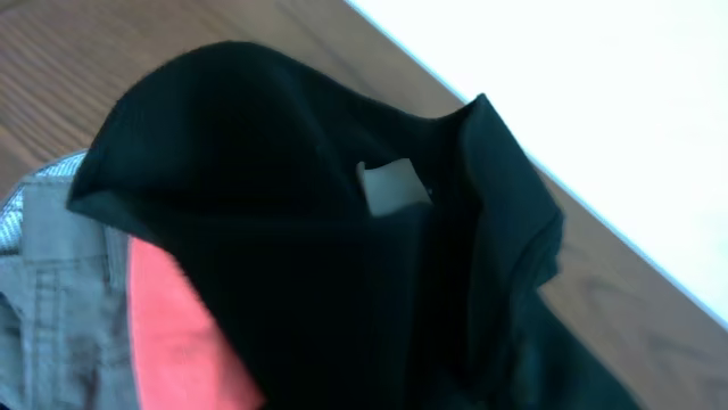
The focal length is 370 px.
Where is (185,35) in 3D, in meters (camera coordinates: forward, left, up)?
(0.356, 0.176, 0.165)

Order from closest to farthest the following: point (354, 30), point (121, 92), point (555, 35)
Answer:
point (121, 92)
point (555, 35)
point (354, 30)

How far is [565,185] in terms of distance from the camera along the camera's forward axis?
46.8 centimetres

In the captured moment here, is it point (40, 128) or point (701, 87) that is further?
point (701, 87)

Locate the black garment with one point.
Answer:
[320,262]

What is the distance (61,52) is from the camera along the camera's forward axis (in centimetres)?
31.0

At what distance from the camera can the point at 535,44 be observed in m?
0.37

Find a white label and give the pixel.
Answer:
(393, 188)

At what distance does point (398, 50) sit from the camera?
456 millimetres

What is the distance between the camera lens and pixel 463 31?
16.19 inches

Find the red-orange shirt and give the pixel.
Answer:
[172, 331]

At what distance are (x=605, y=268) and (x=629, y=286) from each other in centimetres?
4.3

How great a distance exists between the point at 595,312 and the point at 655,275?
0.14 meters

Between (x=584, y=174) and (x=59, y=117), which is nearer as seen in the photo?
(x=59, y=117)

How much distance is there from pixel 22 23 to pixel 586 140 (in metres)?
0.55

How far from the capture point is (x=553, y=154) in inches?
17.48

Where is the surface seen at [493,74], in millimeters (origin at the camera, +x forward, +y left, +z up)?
(421, -144, 150)

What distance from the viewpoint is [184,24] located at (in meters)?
0.36

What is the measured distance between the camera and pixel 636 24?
320 mm

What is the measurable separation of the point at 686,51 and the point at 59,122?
522 millimetres
